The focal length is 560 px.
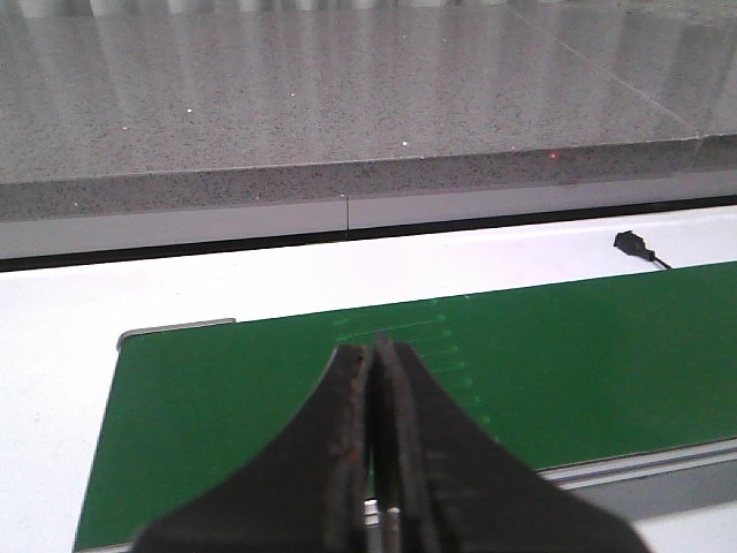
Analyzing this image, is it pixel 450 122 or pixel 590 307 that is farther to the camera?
pixel 450 122

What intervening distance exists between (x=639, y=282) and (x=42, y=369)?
0.479 metres

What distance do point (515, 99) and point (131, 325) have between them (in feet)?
1.616

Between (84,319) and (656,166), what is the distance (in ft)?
1.936

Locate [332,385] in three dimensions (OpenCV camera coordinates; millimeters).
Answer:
(-6, 23, 98)

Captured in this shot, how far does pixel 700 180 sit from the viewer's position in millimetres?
655

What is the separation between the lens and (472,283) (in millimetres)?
550

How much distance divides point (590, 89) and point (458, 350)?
474 millimetres

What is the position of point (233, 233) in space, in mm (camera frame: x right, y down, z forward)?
(-143, -19, 594)

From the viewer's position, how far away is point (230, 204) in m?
0.564

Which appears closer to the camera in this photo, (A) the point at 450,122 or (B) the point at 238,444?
(B) the point at 238,444

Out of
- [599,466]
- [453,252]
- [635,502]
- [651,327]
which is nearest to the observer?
[599,466]

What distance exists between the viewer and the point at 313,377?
362 millimetres

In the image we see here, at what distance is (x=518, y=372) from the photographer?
1.195ft

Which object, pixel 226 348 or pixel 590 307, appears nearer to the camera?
pixel 226 348

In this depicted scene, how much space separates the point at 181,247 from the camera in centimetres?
59.4

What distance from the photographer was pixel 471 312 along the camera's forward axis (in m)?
0.411

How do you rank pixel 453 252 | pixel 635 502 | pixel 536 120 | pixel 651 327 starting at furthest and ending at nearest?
pixel 536 120
pixel 453 252
pixel 651 327
pixel 635 502

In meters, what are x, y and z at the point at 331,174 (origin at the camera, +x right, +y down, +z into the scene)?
(-0.038, -0.076, 0.558)

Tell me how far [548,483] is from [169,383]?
331mm

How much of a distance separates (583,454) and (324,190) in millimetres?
348

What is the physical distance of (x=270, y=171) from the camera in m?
0.546

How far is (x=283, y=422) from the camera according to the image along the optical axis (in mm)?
330
